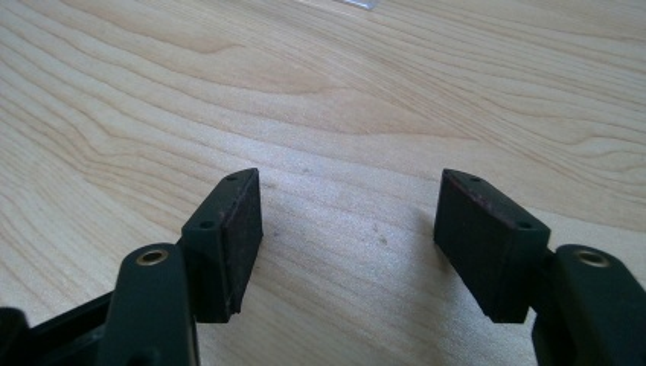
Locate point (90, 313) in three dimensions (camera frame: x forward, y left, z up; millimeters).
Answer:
(61, 43, -24)

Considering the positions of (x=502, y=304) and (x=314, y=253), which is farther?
(x=314, y=253)

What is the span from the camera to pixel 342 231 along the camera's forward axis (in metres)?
0.110

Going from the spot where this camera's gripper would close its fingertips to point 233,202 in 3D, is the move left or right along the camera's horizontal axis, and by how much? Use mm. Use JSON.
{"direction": "left", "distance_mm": 29}

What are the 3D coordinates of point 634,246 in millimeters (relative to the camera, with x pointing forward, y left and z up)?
(108, -102, -21)

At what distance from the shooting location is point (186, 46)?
0.152 metres

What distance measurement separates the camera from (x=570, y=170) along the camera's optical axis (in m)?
0.121

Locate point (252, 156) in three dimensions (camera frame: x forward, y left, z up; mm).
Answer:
(124, 26, 10)

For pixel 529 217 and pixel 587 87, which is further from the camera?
pixel 587 87

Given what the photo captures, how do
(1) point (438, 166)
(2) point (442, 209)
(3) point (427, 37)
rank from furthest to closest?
(3) point (427, 37) > (1) point (438, 166) > (2) point (442, 209)

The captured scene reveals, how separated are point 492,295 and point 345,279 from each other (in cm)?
4.3

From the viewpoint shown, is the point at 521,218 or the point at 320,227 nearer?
the point at 521,218

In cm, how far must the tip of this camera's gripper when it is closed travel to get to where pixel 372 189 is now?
1.1

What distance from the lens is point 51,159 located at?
0.123m

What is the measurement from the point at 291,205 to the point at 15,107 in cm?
12.3

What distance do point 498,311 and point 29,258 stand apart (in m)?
0.137

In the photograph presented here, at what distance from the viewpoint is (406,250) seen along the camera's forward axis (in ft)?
0.351

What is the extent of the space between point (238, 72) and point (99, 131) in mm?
60

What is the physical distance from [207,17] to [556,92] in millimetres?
163

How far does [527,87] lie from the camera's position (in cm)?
14.0

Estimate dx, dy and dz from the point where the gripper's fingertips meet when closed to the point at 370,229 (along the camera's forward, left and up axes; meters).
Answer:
(-0.002, -0.007, -0.009)

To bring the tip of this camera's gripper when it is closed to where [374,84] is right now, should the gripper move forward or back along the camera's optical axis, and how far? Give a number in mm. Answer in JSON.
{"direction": "forward", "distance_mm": 28}

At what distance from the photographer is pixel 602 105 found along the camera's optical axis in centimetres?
13.5

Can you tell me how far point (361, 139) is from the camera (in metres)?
0.128

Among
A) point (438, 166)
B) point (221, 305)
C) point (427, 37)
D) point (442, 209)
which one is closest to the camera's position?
point (221, 305)

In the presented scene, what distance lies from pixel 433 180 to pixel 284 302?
0.066m

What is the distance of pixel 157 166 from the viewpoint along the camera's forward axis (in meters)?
0.122
